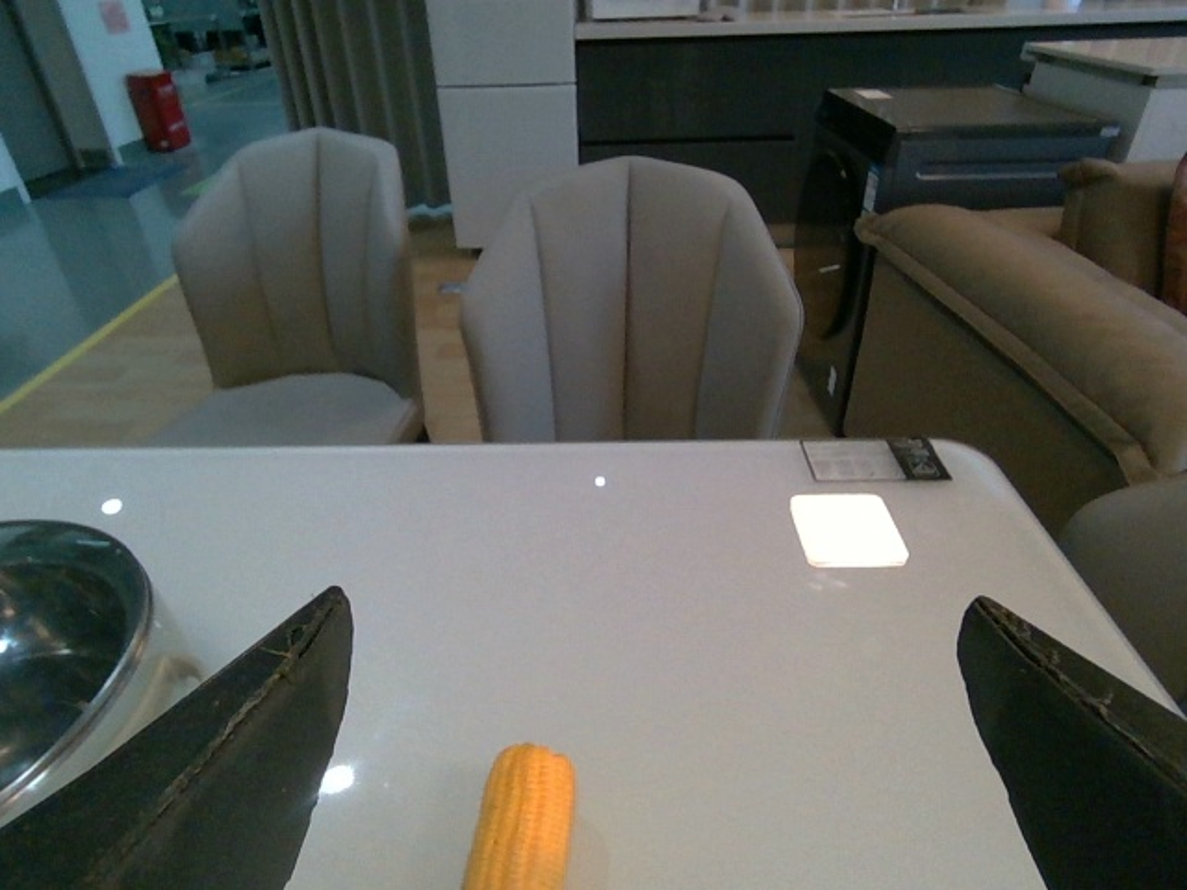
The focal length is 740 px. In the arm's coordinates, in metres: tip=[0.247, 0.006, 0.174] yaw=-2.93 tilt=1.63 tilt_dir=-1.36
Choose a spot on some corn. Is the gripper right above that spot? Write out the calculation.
Corn: pixel (522, 816)
Spot straight below the gripper: below the picture
Error right in the picture ≈ -0.055 m
Error up in the picture ≈ 0.173 m
Picture right, in the arm's axes = (cos(yaw), sin(yaw)) = (cos(-2.93), sin(-2.93)) = (-0.978, -0.210)
Picture up, in the arm's axes = (-sin(yaw), cos(yaw)) = (0.210, -0.978)
Move = error right × picture right + error up × picture up = -0.055 × (-0.978, -0.210) + 0.173 × (0.210, -0.978) = (0.090, -0.158) m
Target = tip + move = (0.247, 0.006) + (0.090, -0.158) = (0.337, -0.152) m
Distance to move = √(0.090² + (-0.158)²) = 0.182 m
Lined up (within 0.02 m)? 0.182 ≥ 0.02, so no
